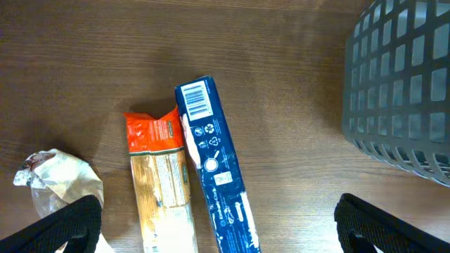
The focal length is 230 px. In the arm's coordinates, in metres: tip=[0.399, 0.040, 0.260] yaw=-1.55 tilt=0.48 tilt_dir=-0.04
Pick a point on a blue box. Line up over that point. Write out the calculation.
Blue box: pixel (204, 122)
Spot straight below the gripper: (219, 156)
Offset right in the picture ≈ -0.020 m
Offset up in the picture ≈ 0.042 m
Picture right, in the arm's axes = (cos(yaw), sin(yaw)) = (cos(-1.55), sin(-1.55)) = (0.021, -1.000)
Picture up, in the arm's axes = (-sin(yaw), cos(yaw)) = (1.000, 0.021)
Move = offset right × picture right + offset up × picture up = -0.020 × (0.021, -1.000) + 0.042 × (1.000, 0.021) = (0.042, 0.021) m
Target = tip + move = (0.399, 0.040) + (0.042, 0.021) = (0.441, 0.061) m
Distance to move = √(0.042² + 0.021²) = 0.047 m
Lined up to begin with (within 0.02 m)? 0.047 ≥ 0.02, so no
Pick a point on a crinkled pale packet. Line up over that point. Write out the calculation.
Crinkled pale packet: pixel (61, 179)
Spot straight below the gripper: (219, 156)
Offset right in the picture ≈ -0.223 m
Offset up in the picture ≈ -0.039 m
Picture right, in the arm's axes = (cos(yaw), sin(yaw)) = (cos(-1.55), sin(-1.55)) = (0.021, -1.000)
Picture up, in the arm's axes = (-sin(yaw), cos(yaw)) = (1.000, 0.021)
Move = offset right × picture right + offset up × picture up = -0.223 × (0.021, -1.000) + (-0.039) × (1.000, 0.021) = (-0.044, 0.222) m
Target = tip + move = (0.399, 0.040) + (-0.044, 0.222) = (0.355, 0.262) m
Distance to move = √((-0.044)² + 0.222²) = 0.226 m
Lined up to begin with (within 0.02 m)? 0.226 ≥ 0.02, so no
